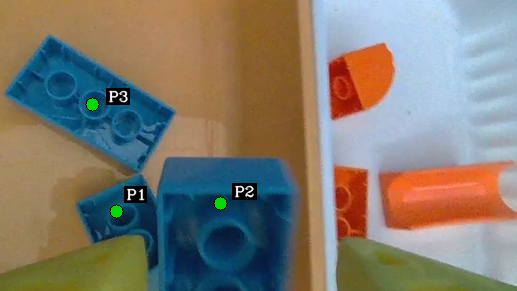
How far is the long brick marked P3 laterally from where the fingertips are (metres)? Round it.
0.06 m left
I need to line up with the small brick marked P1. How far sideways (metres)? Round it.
0.05 m left
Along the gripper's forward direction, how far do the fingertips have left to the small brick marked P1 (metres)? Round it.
0.07 m
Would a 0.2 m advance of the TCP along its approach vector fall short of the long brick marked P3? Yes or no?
no
